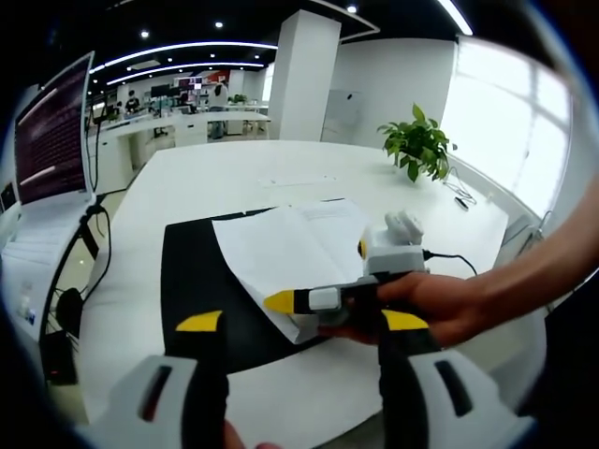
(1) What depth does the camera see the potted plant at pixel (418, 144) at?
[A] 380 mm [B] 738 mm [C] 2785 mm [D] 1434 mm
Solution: [B] 738 mm
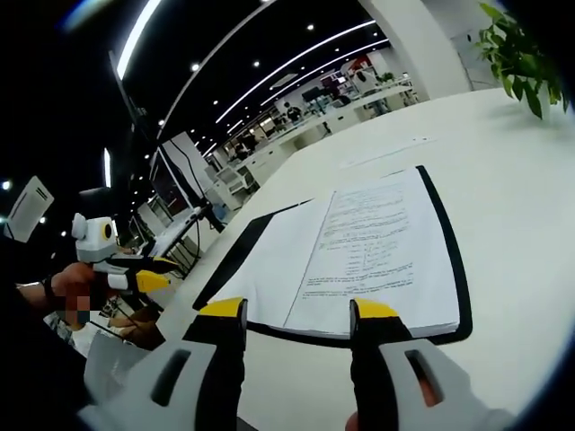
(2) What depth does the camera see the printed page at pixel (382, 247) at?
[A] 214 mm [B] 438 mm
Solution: [A] 214 mm
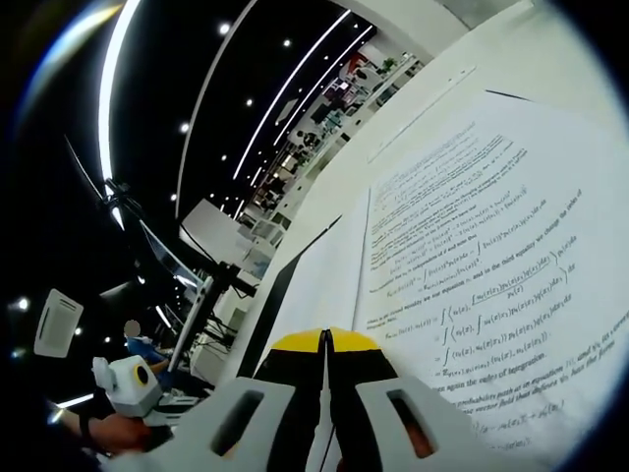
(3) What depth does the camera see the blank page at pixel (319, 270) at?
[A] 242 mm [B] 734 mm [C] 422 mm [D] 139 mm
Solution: [A] 242 mm
